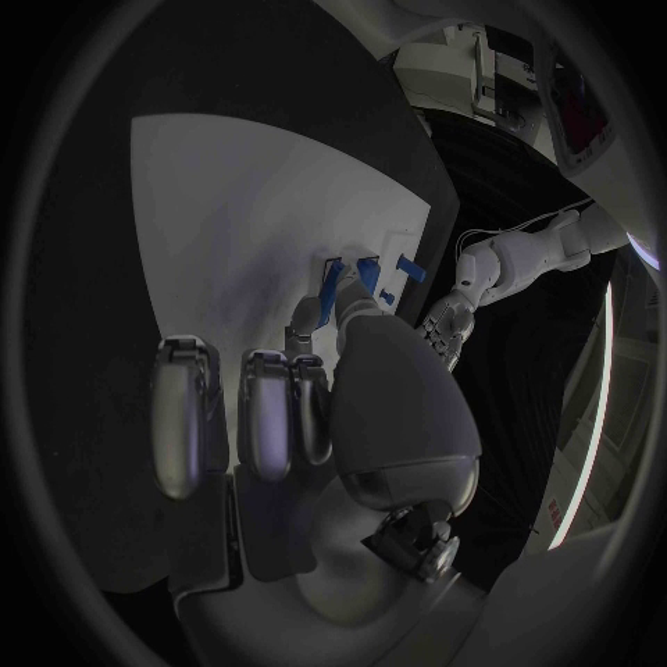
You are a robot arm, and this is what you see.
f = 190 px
Which object has the greater depth, the spot at column 441, row 164 or the spot at column 482, row 193? spot at column 482, row 193
What's the camera's distance to the spot at column 431, row 202 in cm? Number only. 32.9
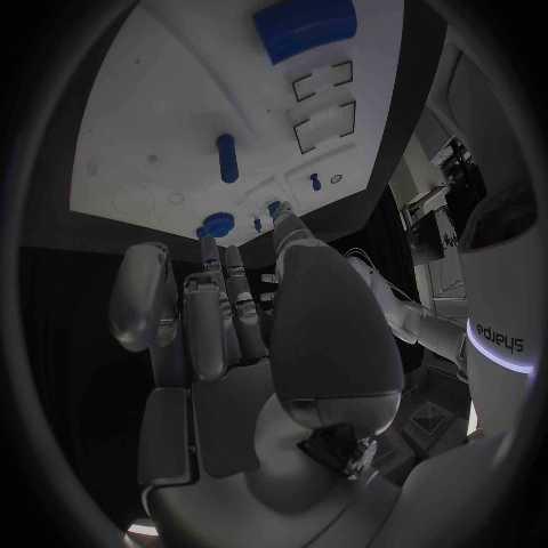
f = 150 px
Which object has the greater depth, the spot at column 240, row 220 or the spot at column 184, row 134? spot at column 240, row 220
What's the camera's distance to the spot at column 211, row 227 in cm? Number only. 25.5
